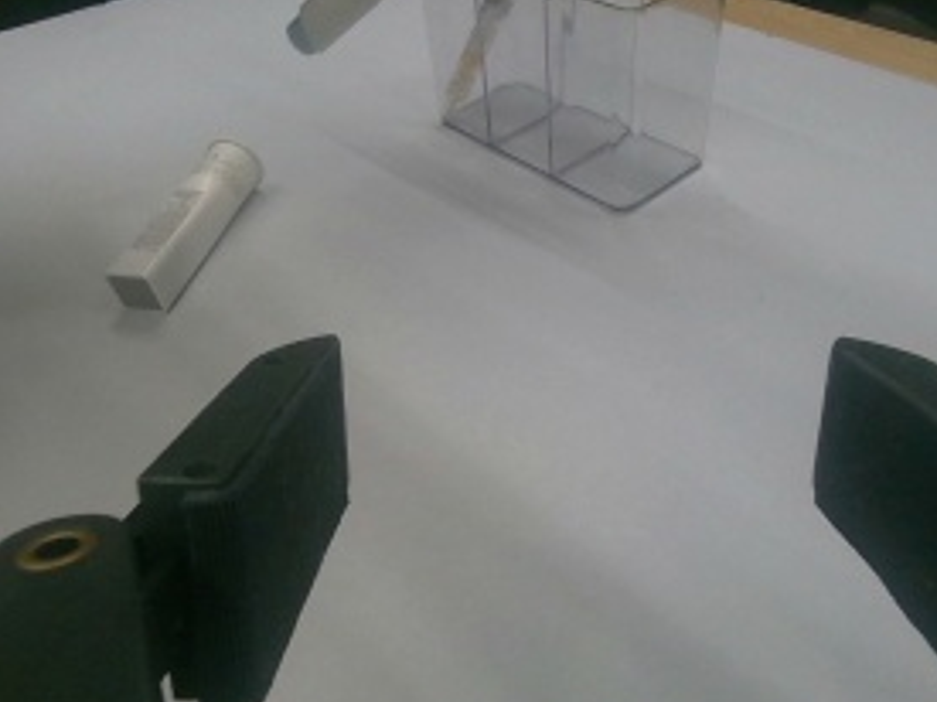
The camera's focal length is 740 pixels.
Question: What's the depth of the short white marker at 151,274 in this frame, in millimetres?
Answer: 275 millimetres

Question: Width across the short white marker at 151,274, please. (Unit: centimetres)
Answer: 2.4 centimetres

